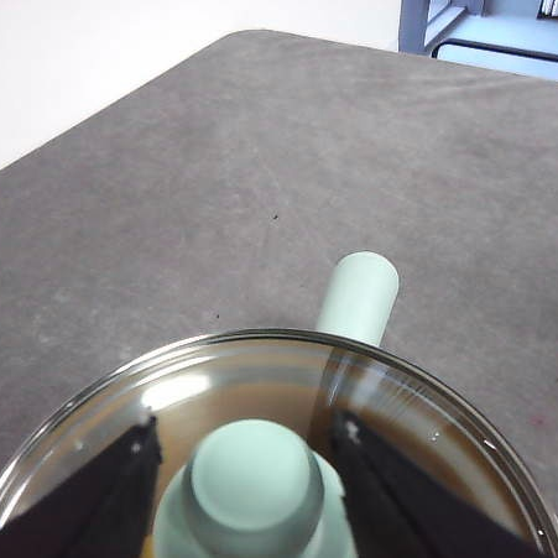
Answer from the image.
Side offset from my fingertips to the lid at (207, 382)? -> 16 millimeters left
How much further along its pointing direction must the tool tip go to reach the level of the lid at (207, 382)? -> 76 millimeters
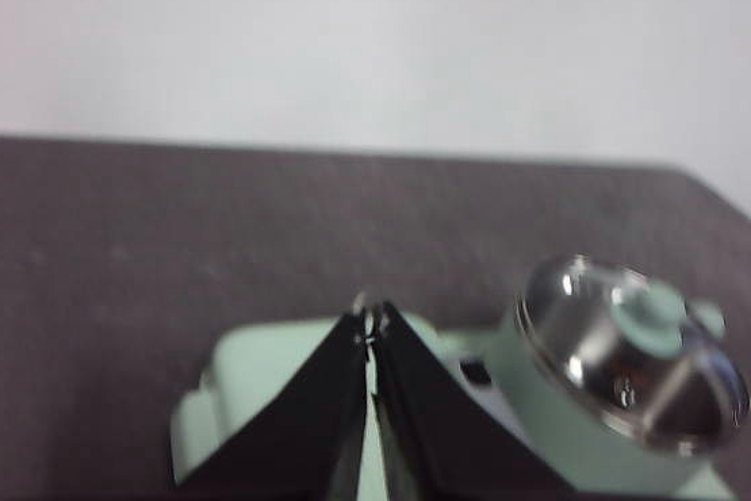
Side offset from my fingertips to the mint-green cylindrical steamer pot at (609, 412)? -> 136 millimeters right
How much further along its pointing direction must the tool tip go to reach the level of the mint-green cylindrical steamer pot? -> 180 millimeters
